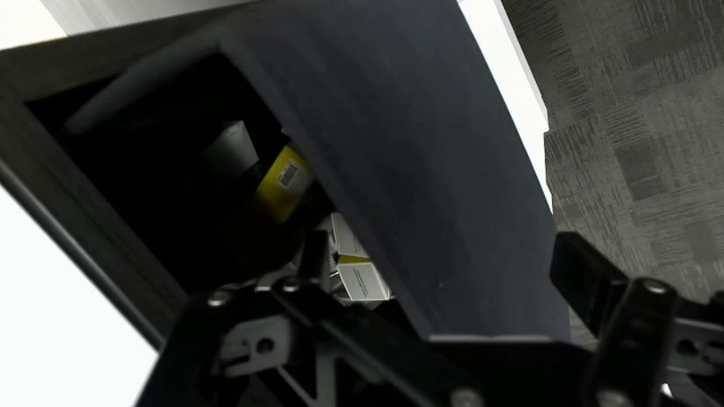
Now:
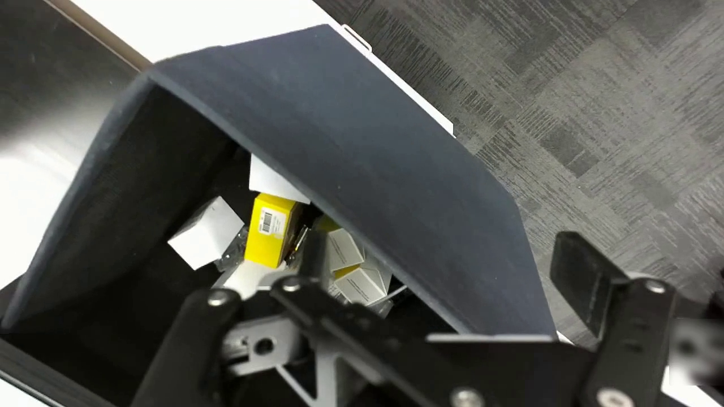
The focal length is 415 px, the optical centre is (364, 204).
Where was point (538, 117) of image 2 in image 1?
[628, 123]
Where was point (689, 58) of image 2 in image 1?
out of view
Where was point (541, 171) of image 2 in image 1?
[600, 180]
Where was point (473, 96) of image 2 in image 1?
[571, 73]
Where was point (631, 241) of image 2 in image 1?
hidden
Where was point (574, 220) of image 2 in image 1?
[607, 242]
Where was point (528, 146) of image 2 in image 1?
[600, 149]
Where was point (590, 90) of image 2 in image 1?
[698, 115]
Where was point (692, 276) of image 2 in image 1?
hidden
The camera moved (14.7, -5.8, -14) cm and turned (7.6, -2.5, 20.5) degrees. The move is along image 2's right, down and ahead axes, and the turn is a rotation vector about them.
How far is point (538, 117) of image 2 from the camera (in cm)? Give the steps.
Match in image 1: (628, 123)
Lens distortion: small
Without the rotation = (628, 123) rotated by (-7.6, 2.5, -20.5) degrees = (609, 87)
Disparity in x = 609 - 538 = 71 px
Pixels from centre = 609 - 364 = 245 px
Depth = (focal length × move right - pixels from centre × move ahead) / disparity = (415 × 14.7 - 245 × (-14)) / 71 = (6100.5 - (-3430)) / 71 = 9530.5 / 71 = 134.2 cm
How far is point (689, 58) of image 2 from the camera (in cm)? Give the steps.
Match in image 1: out of view, so can't triangulate
Estimated depth ≈ 118.7 cm
